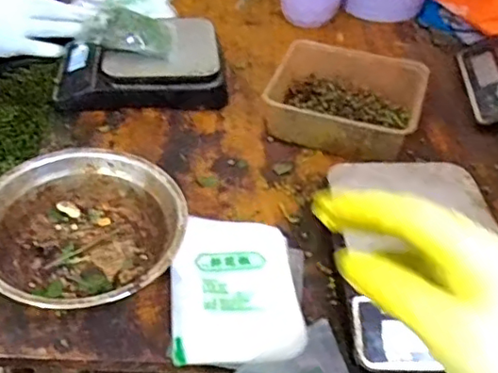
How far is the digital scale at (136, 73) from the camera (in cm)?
76.6
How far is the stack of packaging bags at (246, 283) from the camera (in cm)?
54.0
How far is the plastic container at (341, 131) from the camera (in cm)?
70.9
